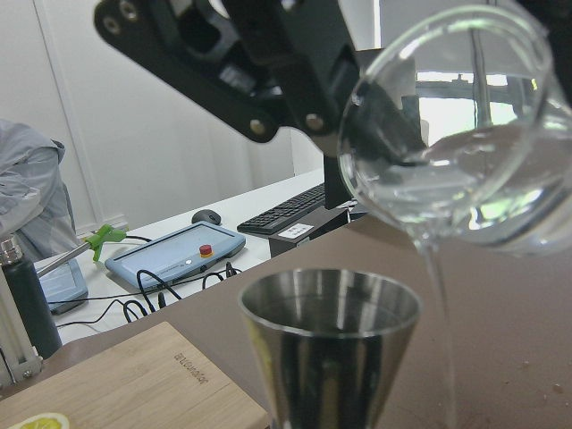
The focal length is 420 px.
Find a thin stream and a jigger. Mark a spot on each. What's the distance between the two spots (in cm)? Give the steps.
Thin stream: at (437, 303), depth ≈ 58.6 cm
Jigger: at (330, 345), depth ≈ 8.8 cm
Difference in the image plane ≈ 22.5 cm
Depth difference = 58.6 - 8.8 = 49.8 cm
Distance = √(difference in the image plane² + depth difference²) = √(22.5² + 49.8²) = 54.6 cm
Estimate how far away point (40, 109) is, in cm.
215.4
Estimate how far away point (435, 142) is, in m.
0.114
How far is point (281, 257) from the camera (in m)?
0.773
